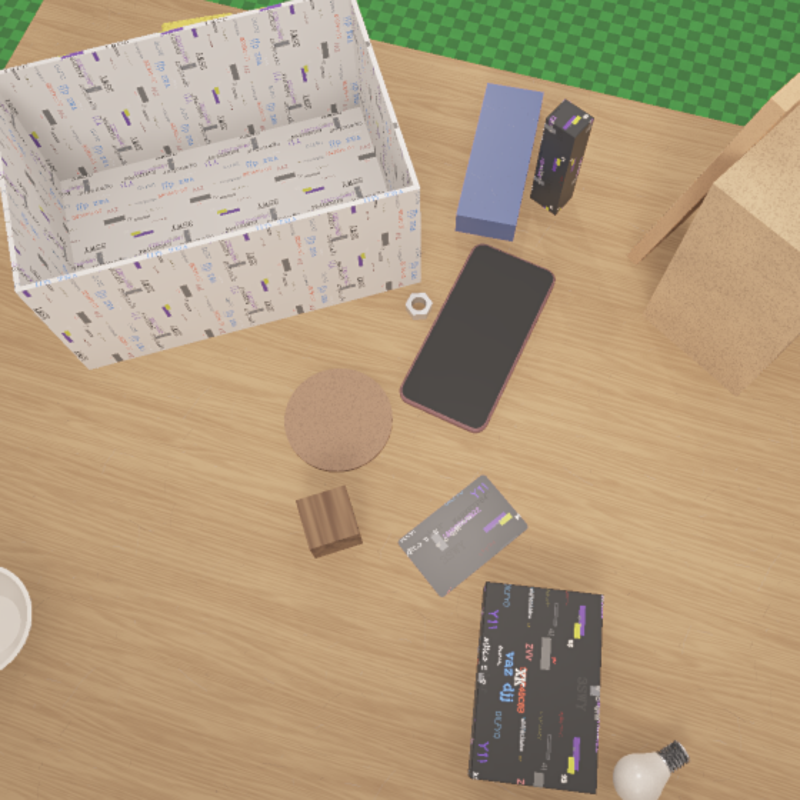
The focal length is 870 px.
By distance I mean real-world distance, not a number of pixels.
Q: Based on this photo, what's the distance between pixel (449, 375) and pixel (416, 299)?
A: 7 cm
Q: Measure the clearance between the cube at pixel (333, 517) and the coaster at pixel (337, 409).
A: 2 cm
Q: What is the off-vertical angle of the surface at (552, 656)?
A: 90°
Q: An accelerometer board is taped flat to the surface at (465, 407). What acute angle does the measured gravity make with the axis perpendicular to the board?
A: 0°
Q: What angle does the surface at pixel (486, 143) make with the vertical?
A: 90°
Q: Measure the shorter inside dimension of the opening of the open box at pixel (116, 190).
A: 18 cm
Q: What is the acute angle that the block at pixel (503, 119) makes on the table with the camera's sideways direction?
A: 77°
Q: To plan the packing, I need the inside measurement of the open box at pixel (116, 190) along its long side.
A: 28 cm
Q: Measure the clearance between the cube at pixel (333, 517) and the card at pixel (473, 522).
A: 3 cm
